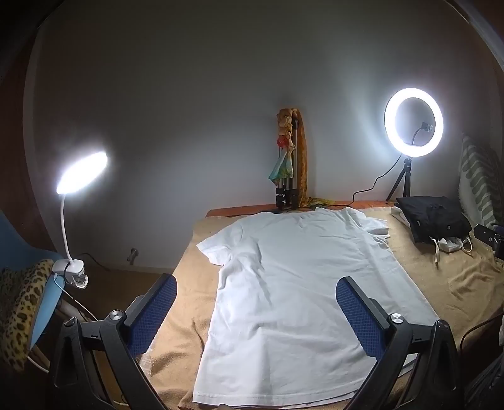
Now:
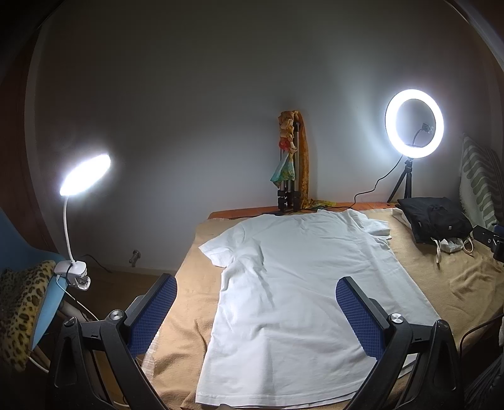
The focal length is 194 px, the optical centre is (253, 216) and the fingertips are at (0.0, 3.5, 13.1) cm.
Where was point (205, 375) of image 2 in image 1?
[202, 374]
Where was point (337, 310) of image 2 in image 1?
[335, 309]
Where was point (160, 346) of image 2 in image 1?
[158, 344]
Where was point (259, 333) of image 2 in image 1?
[256, 332]
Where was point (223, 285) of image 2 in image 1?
[220, 284]
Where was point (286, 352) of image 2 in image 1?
[284, 351]
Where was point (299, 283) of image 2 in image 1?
[298, 281]
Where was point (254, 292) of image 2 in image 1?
[252, 290]
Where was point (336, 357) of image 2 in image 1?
[335, 356]
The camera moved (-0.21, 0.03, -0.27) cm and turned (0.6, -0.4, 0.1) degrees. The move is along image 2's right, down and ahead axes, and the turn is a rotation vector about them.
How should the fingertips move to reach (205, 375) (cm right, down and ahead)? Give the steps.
Same point in image 1: (202, 374)
Lens distortion: too large to triangulate
Depth: about 19.6 cm
Right of the camera: about -6.8 cm
Down from the camera: about 22.0 cm
Offset = (right, down, depth) - fingertips = (-6.8, 22.0, 19.6) - (0.0, 3.5, 13.1) = (-6.8, 18.5, 6.5) cm
If I closed now, would that point be between the fingertips? no
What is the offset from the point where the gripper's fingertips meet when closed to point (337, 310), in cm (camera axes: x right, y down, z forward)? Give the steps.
Same point in image 1: (335, 309)
Lens distortion: too large to triangulate
Depth: about 28.0 cm
Right of the camera: about 14.2 cm
Down from the camera: about 16.0 cm
Offset = (right, down, depth) - fingertips = (14.2, 16.0, 28.0) - (0.0, 3.5, 13.1) = (14.2, 12.5, 14.9) cm
If I closed now, would that point be between the fingertips? no
